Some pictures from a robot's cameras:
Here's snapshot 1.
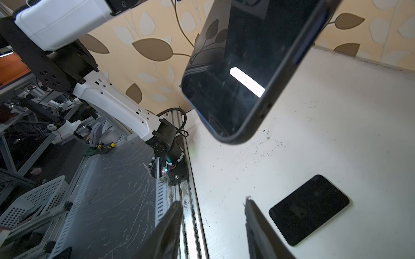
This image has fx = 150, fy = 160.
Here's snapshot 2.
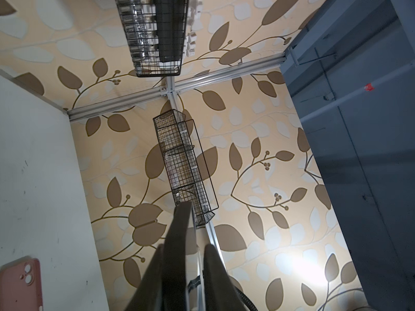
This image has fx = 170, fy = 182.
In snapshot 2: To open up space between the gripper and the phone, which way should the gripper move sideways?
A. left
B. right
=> B
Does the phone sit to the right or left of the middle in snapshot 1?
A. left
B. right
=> B
